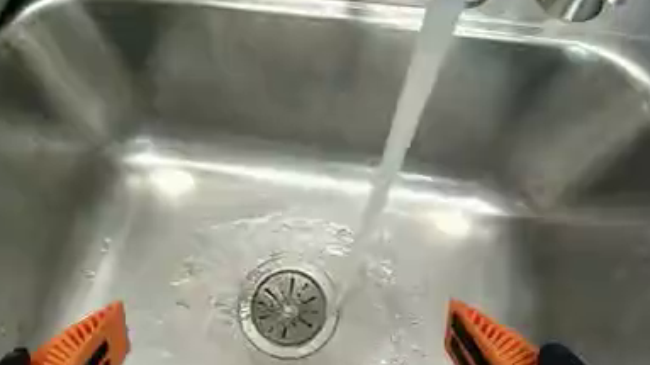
From the image, the width of the drain near <289, 320> is estimated at 104 millimetres.
Seen from the camera, the drain near <289, 320> lies at a depth of 445 millimetres.
